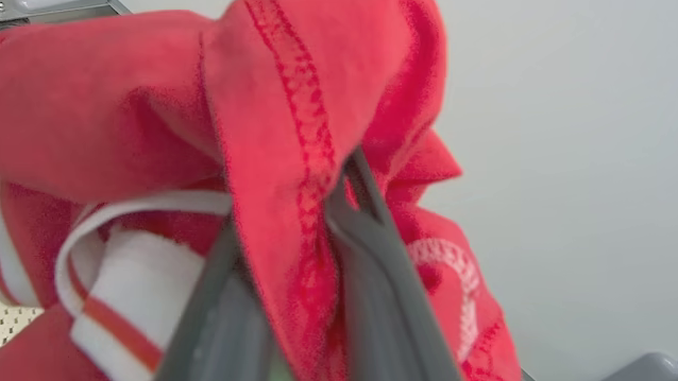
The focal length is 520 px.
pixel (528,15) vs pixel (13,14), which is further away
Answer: Pixel (13,14).
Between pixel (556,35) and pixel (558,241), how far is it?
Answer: 25cm.
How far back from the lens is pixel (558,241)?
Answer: 65cm.
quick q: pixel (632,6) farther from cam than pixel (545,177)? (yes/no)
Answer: No.
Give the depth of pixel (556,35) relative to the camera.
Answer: 55cm.
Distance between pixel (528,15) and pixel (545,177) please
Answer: 19cm.
